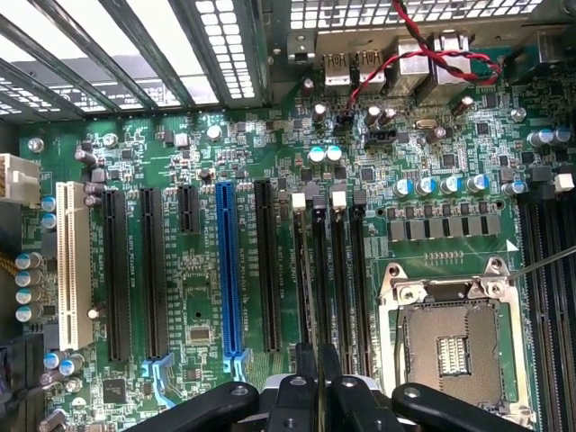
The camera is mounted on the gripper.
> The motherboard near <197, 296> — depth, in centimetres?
Around 19.3 centimetres
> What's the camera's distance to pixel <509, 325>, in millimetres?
Around 191 millimetres
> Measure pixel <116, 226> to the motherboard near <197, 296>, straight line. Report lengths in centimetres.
Around 5.7 centimetres
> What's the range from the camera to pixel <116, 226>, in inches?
Around 7.4 inches
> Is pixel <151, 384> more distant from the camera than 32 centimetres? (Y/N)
N
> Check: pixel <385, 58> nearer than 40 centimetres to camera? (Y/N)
Y
